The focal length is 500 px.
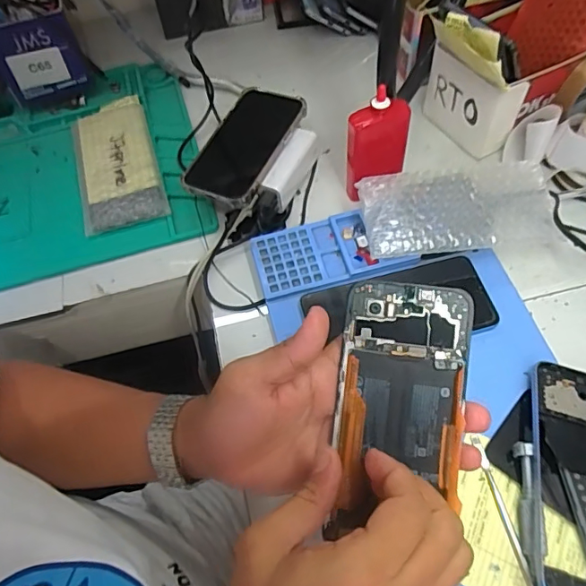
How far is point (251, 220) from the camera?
1.700 ft

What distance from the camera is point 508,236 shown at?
443 mm

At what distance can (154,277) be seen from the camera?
0.498m

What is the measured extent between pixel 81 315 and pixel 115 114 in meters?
0.251

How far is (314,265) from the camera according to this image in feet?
1.565

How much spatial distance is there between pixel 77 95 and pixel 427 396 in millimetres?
571

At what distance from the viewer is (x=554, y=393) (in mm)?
394

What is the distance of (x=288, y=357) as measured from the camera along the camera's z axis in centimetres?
29.0

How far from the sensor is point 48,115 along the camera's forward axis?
622mm

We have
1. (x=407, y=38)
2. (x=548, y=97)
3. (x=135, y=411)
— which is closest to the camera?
(x=135, y=411)

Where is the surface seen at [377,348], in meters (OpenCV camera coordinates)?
(0.052, 0.034, 0.311)

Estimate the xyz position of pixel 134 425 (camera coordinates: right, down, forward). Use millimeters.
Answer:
(-116, 97, 370)

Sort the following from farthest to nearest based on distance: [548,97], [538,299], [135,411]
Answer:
[548,97] > [538,299] > [135,411]

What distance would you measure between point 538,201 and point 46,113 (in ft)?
1.883

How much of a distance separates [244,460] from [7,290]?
1.084 ft

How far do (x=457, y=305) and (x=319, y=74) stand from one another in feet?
1.560

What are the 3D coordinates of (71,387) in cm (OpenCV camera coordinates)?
(-17.2, 7.3, 39.0)

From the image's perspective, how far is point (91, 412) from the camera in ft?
1.239

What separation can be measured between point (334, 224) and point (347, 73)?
28.1 cm

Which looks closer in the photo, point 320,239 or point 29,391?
point 29,391

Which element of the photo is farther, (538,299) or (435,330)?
(538,299)

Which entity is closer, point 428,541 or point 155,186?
point 428,541

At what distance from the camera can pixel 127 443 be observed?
14.52 inches
